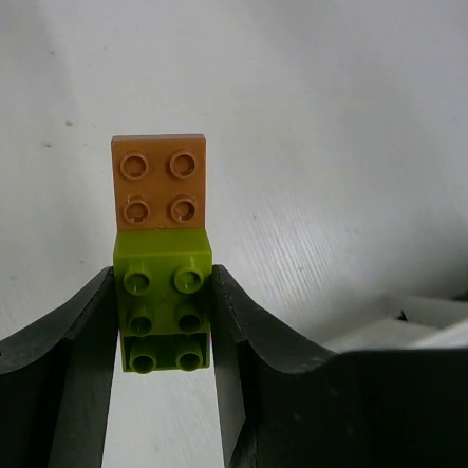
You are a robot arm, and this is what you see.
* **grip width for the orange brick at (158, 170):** 0.031m.
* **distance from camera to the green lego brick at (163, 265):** 0.133m.
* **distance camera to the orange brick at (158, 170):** 0.140m.
